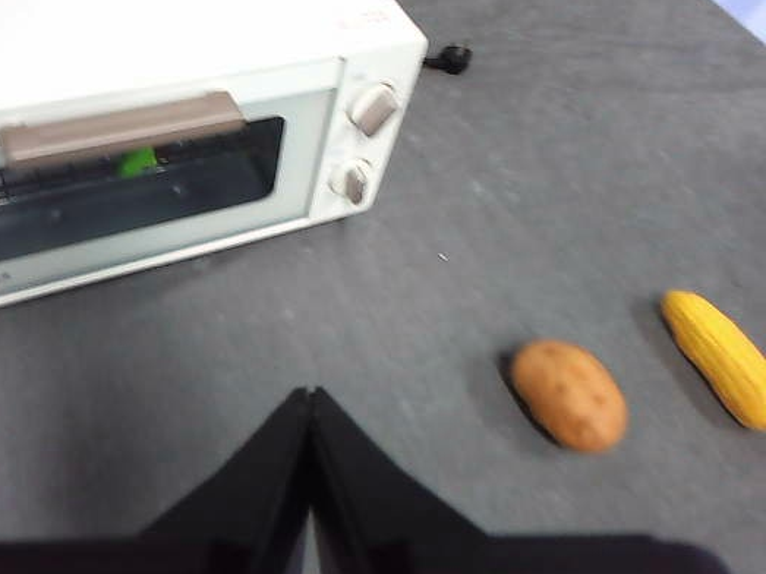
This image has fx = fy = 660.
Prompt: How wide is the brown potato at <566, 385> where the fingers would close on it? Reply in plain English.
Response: Measured across, the brown potato at <566, 385> comes to 6.3 cm.

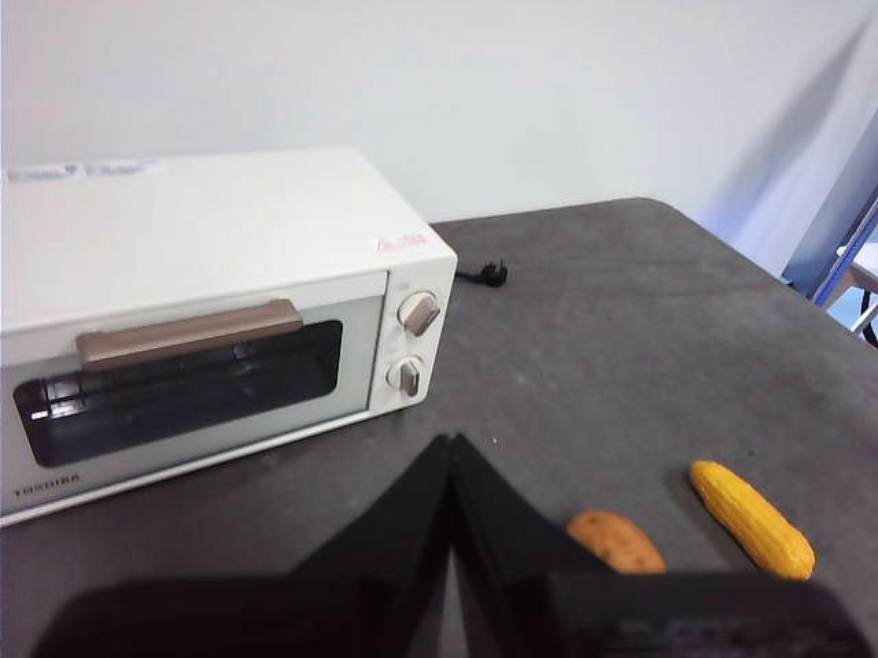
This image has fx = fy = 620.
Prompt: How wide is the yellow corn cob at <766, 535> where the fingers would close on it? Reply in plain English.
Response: Measured across, the yellow corn cob at <766, 535> comes to 4.4 cm.

